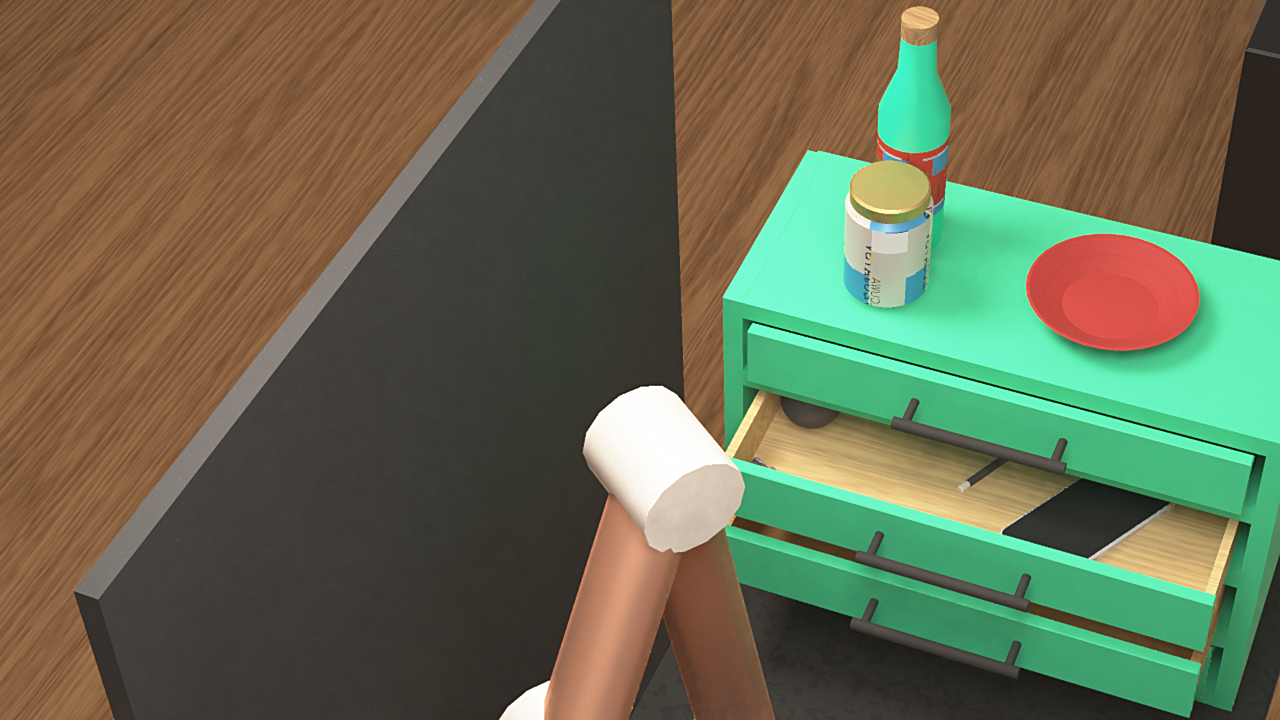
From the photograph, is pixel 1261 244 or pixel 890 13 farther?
pixel 890 13

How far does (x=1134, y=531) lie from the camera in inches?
79.13

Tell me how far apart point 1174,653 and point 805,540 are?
33.9cm

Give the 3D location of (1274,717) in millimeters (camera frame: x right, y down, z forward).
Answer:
(876, 493, 3256)

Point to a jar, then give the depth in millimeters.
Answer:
[888, 234], 1928 millimeters

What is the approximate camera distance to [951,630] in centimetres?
202.6

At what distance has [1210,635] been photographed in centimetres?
200.0

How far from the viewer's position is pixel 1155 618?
6.300ft

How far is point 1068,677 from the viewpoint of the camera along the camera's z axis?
2.00 m

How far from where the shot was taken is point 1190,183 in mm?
4061

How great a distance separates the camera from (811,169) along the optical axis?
83.68 inches

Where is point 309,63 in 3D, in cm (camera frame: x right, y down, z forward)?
(-61.6, -55.2, 439.3)

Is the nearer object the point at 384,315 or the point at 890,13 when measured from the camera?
the point at 384,315

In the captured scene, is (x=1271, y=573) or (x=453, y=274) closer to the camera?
(x=453, y=274)

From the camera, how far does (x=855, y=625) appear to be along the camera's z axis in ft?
6.62

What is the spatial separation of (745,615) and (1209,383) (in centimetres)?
44.7

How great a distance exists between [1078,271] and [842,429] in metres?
0.26

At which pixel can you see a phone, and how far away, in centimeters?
(1087, 518), 201.9 centimeters

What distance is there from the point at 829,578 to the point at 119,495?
1.86 metres
